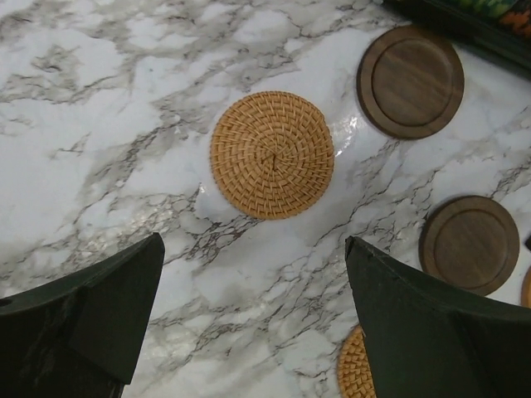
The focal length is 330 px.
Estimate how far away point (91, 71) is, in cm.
23.9
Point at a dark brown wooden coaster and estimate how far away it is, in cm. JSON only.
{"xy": [469, 248], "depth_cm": 27.4}
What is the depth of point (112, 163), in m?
0.24
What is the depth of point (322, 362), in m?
0.27
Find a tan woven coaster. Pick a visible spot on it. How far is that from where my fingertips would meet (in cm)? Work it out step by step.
Where the fingertips would meet: at (253, 243), depth ≈ 14.9 cm
Tan woven coaster: at (271, 148), depth ≈ 25.2 cm
Ahead = object depth - fingertip depth = 25.2 - 14.9 = 10.3 cm
Right of the fingertips ≈ 0.9 cm
Down from the fingertips ≈ -6.1 cm
Distance = sqrt(ahead^2 + right^2 + down^2) = sqrt(10.3^2 + 0.9^2 + (-6.1)^2) = 12.0 cm
